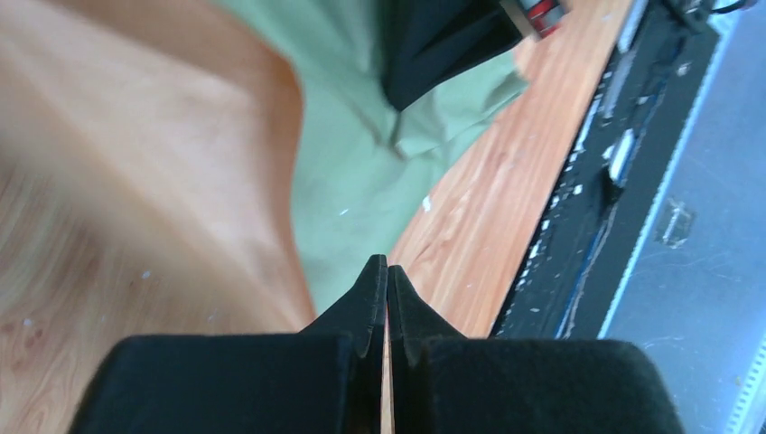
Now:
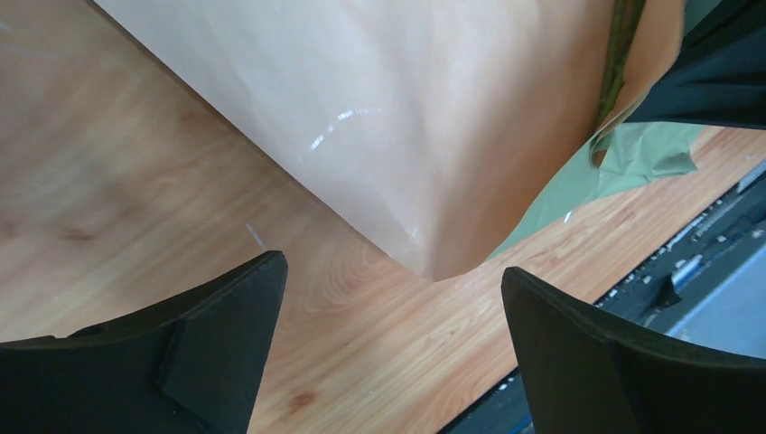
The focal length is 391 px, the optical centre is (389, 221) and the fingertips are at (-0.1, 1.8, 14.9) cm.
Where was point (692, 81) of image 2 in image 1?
[419, 52]
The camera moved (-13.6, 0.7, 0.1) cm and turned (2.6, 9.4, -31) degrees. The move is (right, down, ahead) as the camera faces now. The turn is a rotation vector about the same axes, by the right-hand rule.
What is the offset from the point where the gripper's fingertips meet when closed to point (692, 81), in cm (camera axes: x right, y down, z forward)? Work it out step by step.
Same point in image 1: (419, 52)
Lens distortion: small
With the camera's turn undone = (419, 52) rotated by (-2.6, -9.4, 31) degrees = (433, 96)
Disparity in x = 433 - 692 = -259 px
Pixels from centre = 433 - 389 = 44 px
Depth = (focal length * move right - pixels from centre * move ahead) / disparity = (391 * (-13.6) - 44 * 0.1) / (-259) = (-5317.6 - 4.4) / (-259) = -5322 / (-259) = 20.5 cm
Right of the camera ~ 16.1 cm
Down from the camera ~ -7.4 cm
From the fingertips = (right, down, depth) - fingertips = (16.1, -7.4, 20.5) - (-0.1, 1.8, 14.9) = (16.2, -9.2, 5.6) cm
Between the fingers? no
